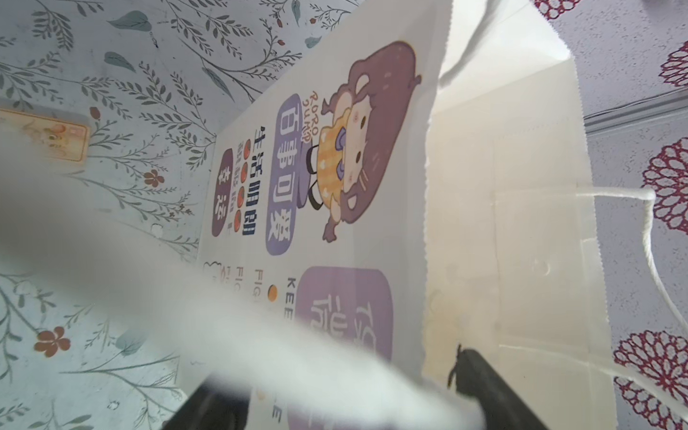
* **real distance the spot at pixel (398, 88) to the spot at pixel (13, 94):** 30 centimetres.
* **the spot at pixel (54, 393) distance from lens:** 24 centimetres.
* **the spot at pixel (13, 94) camera depth:** 24 centimetres.
